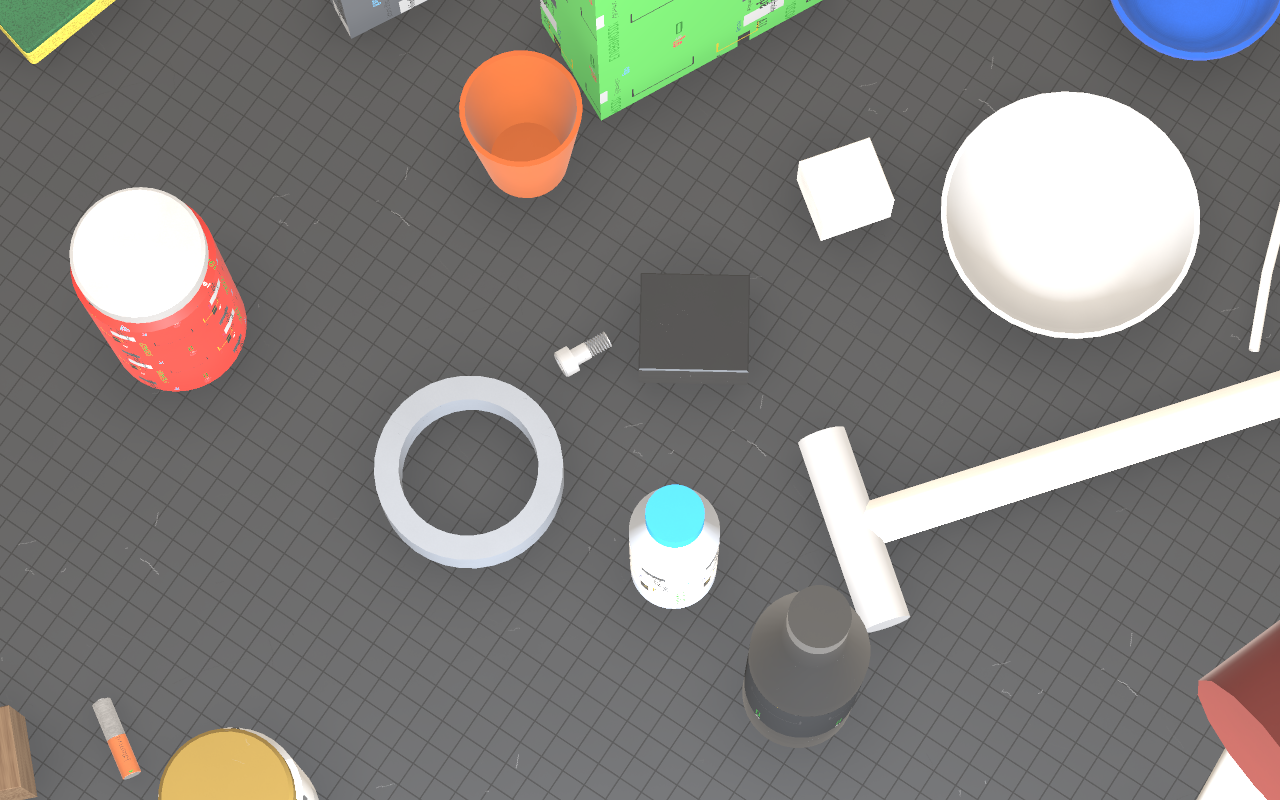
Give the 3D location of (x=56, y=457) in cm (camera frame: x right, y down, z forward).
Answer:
(-32.2, 3.2, 169.1)

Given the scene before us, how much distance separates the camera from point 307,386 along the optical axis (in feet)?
5.579

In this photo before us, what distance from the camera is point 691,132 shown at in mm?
1736

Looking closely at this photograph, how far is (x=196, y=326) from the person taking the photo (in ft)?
5.253

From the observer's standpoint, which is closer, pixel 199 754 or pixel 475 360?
pixel 199 754

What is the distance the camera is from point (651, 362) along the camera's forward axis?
1673 mm

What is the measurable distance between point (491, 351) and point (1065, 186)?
1.100ft

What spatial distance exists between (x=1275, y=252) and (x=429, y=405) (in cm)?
47.9

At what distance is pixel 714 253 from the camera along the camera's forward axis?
171.8 cm

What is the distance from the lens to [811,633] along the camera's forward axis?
143.1 centimetres

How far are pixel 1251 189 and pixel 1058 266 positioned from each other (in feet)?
0.394

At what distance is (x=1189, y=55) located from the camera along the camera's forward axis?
1.711 m

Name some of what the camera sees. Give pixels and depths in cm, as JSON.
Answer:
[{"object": "bottle", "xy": [805, 667], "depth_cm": 148.1}, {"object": "bowl", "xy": [1070, 215], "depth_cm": 171.9}]

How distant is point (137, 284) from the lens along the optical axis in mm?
1562

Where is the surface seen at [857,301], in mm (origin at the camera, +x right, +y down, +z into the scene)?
(121, -55, 1711)

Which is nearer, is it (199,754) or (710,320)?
(199,754)

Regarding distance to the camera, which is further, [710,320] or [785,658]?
[710,320]

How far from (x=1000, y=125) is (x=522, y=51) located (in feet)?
0.887
